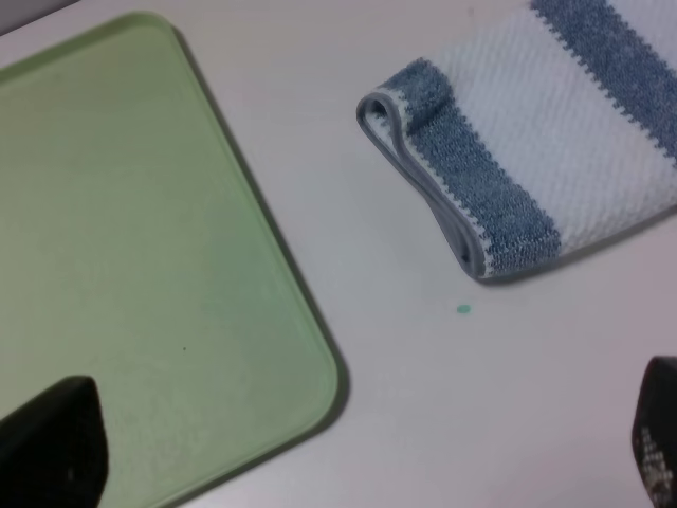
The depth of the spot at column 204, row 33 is 54 centimeters.
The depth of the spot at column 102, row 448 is 10 centimeters.
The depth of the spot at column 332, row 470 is 39 centimeters.
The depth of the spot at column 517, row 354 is 40 centimeters.
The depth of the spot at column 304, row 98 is 50 centimeters.
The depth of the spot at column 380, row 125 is 46 centimeters.
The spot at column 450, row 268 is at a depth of 43 centimeters.
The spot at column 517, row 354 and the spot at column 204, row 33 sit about 36 centimeters from each other.
